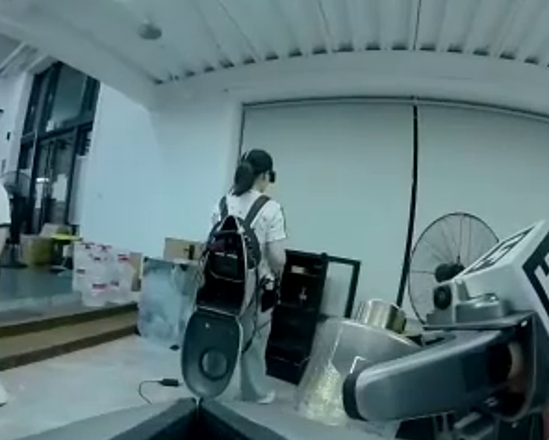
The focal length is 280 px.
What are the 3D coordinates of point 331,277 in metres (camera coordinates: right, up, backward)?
(0.448, -0.437, -2.211)

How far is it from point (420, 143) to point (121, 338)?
3302 mm

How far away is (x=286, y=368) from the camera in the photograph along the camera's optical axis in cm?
211.3

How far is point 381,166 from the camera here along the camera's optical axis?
267.1 cm

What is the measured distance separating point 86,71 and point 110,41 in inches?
15.34

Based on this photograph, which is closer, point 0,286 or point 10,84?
point 0,286

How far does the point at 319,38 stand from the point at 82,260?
10.438ft

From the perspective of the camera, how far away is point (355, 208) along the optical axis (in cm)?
268.9

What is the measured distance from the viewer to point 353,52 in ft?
8.438

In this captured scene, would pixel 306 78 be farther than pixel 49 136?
No

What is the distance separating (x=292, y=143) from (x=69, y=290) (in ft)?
9.374

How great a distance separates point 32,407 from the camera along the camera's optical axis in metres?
0.944

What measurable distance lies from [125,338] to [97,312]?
0.406 metres

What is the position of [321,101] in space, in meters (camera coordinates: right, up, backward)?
(0.510, 1.204, -2.897)

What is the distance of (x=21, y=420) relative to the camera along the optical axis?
82.0 centimetres

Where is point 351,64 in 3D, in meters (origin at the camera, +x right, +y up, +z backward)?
(0.761, 1.441, -2.579)

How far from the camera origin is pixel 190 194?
3007 millimetres

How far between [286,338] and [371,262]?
1041 mm

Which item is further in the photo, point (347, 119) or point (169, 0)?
point (347, 119)

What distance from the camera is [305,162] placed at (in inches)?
113.32

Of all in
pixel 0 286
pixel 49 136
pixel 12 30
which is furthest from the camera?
pixel 49 136

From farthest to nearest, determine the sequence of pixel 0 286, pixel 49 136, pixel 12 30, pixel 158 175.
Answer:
1. pixel 49 136
2. pixel 158 175
3. pixel 0 286
4. pixel 12 30

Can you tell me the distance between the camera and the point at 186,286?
7.643 feet
